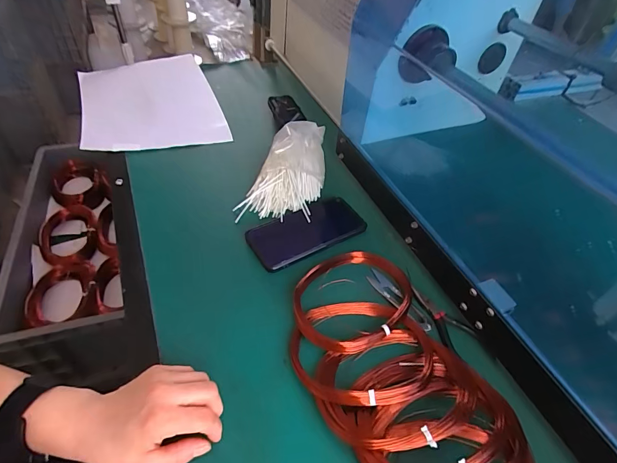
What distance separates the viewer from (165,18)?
7.900ft

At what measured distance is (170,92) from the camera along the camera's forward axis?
29.31 inches

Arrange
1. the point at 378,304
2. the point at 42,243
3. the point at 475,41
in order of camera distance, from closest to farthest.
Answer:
the point at 378,304 → the point at 475,41 → the point at 42,243

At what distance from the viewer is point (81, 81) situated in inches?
30.22

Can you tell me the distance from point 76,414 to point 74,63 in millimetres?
2062

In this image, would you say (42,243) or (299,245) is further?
(42,243)

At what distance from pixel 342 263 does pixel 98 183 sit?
825 mm

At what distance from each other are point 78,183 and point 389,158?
34.51 inches

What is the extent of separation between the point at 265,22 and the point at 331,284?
2085 millimetres

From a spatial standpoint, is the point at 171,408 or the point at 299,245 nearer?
the point at 171,408

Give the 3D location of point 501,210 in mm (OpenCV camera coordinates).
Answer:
(297, -32, 563)

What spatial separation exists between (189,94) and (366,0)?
1.214 feet

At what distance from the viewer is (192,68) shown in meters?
0.795

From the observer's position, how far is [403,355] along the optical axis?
40.7 cm

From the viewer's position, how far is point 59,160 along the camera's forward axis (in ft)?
3.322

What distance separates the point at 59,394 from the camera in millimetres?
319

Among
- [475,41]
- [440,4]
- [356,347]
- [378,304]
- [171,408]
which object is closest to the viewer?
[171,408]

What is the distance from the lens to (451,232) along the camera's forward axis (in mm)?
548

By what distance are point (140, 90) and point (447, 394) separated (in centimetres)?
79.6

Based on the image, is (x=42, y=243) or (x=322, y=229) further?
(x=42, y=243)

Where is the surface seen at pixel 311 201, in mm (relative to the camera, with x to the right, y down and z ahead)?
(5, -46, 558)

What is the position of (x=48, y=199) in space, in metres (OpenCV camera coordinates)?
(-0.719, -0.087, 0.997)

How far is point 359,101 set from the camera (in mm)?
663
